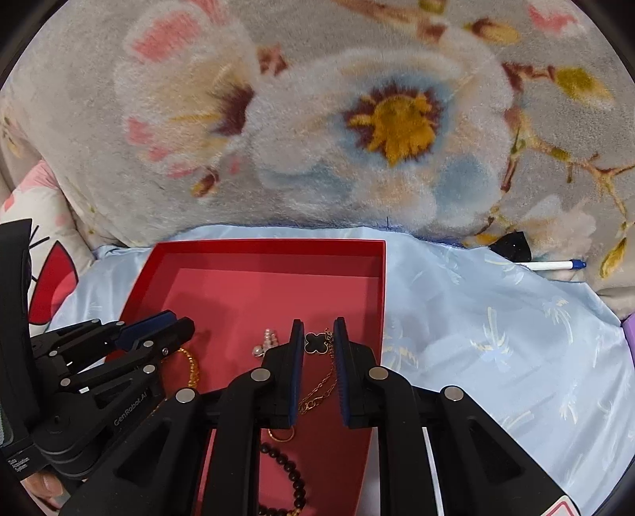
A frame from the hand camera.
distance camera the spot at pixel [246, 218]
Depth: 27.8 centimetres.
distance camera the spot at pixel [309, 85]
Depth: 13.1 centimetres.
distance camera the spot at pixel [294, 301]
Depth: 21.3 centimetres.
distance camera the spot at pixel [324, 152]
Depth: 18.1 centimetres.
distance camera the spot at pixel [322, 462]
Depth: 13.4 centimetres.
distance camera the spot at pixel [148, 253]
Depth: 32.6 centimetres.
